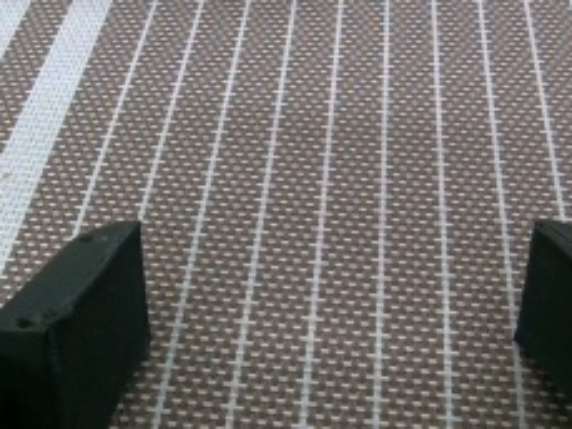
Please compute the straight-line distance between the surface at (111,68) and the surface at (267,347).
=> About 8.3 centimeters.
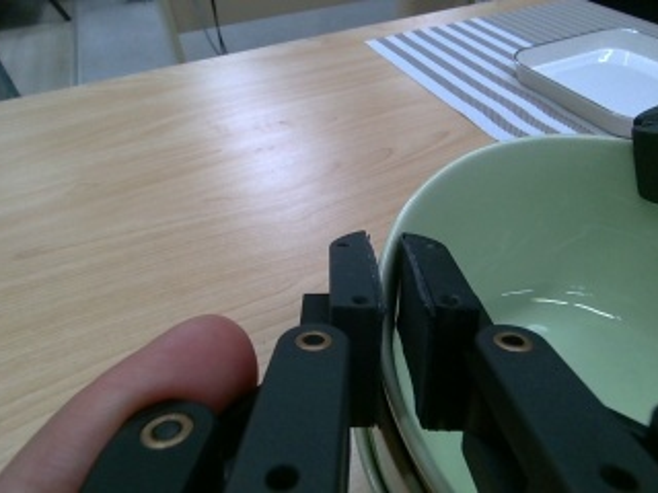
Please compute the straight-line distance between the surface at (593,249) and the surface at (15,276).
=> About 29.7 centimeters.
